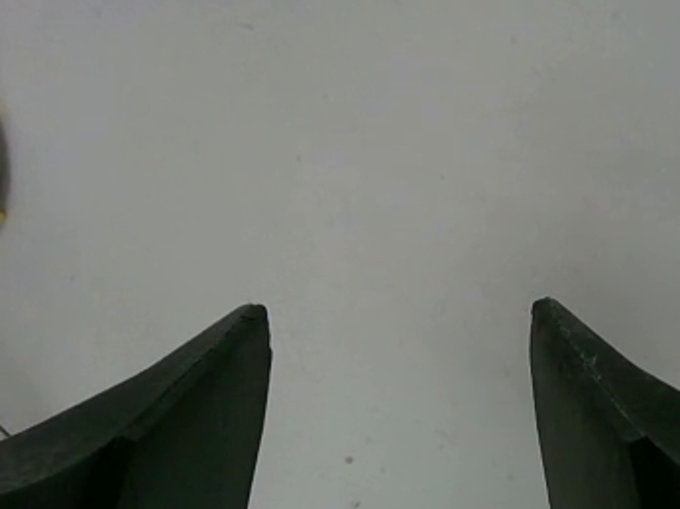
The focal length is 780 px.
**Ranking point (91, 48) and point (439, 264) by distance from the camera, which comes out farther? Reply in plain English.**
I'd go with point (91, 48).

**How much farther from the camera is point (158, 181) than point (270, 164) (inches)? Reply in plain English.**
Just about 2.9 inches.

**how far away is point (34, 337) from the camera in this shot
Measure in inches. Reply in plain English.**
The camera is 26.6 inches from point (34, 337).

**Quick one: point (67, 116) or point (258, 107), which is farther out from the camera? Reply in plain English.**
Point (67, 116), by depth.

